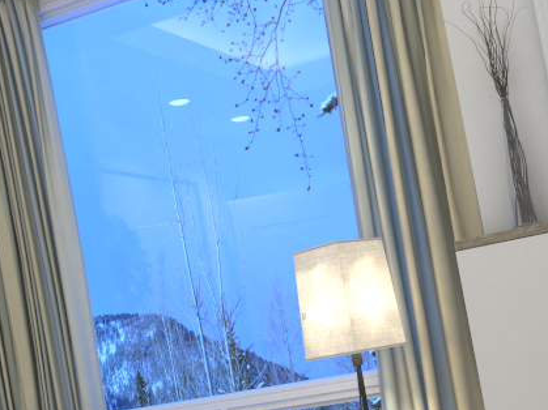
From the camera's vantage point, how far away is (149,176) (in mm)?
4120

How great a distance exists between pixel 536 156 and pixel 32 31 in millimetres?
1977

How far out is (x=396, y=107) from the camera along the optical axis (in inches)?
143

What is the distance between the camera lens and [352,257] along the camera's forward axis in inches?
129

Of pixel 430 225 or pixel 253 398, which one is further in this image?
pixel 253 398

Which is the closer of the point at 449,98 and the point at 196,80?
the point at 449,98

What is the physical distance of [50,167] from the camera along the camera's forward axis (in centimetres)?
415

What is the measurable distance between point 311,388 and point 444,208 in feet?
2.41

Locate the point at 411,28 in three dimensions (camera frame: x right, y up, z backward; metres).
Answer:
(0.42, 0.54, -3.61)

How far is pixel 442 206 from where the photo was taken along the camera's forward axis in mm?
3529

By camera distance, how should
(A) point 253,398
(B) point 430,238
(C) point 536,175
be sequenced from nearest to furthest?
(C) point 536,175 < (B) point 430,238 < (A) point 253,398

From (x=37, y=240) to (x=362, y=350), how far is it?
1502 mm

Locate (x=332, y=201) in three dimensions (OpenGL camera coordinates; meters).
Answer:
(0.19, 0.01, -3.83)

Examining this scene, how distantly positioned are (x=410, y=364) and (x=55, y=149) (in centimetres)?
152

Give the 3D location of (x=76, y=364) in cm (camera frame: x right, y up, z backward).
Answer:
(-69, -56, -403)

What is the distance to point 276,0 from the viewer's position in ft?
13.0

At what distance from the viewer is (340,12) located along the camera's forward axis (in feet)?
12.1

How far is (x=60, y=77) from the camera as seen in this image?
4.30 m

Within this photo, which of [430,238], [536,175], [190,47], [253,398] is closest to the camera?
[536,175]

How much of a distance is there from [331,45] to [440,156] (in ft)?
1.74

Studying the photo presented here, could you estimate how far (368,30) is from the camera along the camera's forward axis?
145 inches

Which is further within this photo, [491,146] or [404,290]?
[404,290]

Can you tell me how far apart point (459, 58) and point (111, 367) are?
5.74 ft
